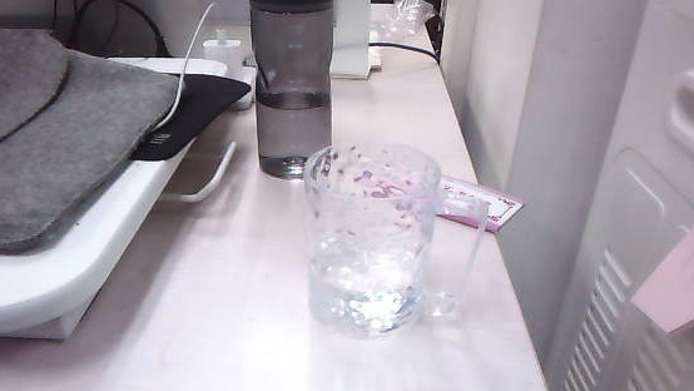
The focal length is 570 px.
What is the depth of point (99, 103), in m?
0.473
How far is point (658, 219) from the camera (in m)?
0.395
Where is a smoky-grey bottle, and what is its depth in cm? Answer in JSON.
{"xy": [292, 70], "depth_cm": 48.0}
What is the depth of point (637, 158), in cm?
42.6
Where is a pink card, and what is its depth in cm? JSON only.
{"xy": [504, 207], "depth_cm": 47.0}
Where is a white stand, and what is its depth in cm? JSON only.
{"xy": [23, 290], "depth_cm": 29.2}
